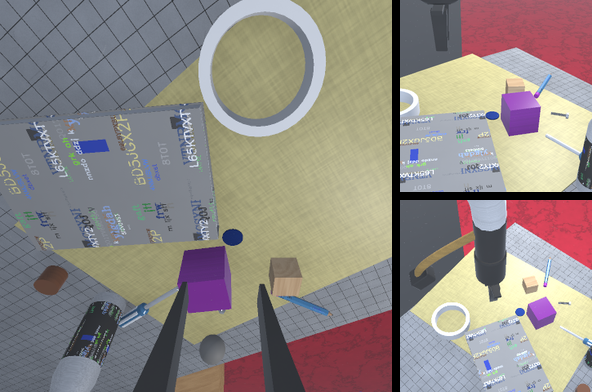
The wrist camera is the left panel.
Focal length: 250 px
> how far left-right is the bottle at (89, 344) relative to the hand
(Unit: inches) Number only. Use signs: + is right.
-6.1
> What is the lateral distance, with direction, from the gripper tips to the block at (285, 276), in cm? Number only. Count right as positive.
+6.7
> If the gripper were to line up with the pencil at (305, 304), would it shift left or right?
right
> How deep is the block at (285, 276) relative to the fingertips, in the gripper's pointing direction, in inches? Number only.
4.3
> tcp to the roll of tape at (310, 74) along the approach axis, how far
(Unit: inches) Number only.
4.7
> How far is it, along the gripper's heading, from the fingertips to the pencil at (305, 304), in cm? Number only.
13.0
